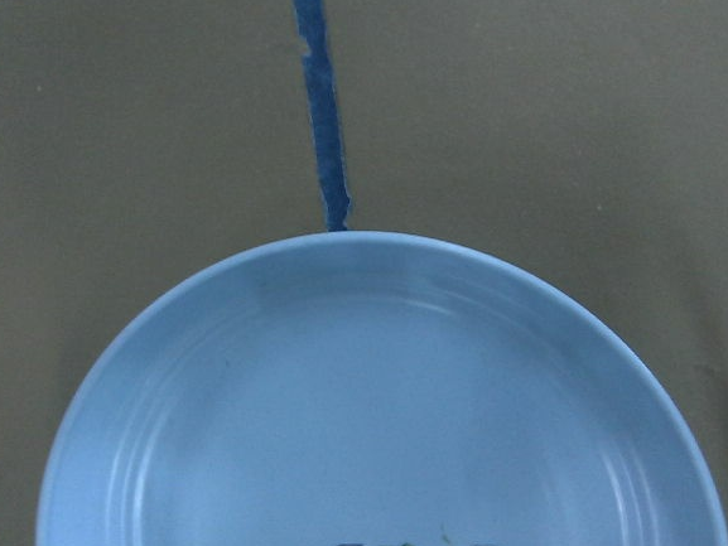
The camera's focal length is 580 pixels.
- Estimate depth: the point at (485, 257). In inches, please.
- 6.3 inches from the camera.
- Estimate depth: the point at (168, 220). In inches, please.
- 7.9 inches from the camera.
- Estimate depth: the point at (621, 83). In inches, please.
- 7.0 inches from the camera.
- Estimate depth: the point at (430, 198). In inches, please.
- 7.4 inches from the camera.
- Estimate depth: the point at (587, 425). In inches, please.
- 6.9 inches from the camera.
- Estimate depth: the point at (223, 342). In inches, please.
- 7.4 inches from the camera.
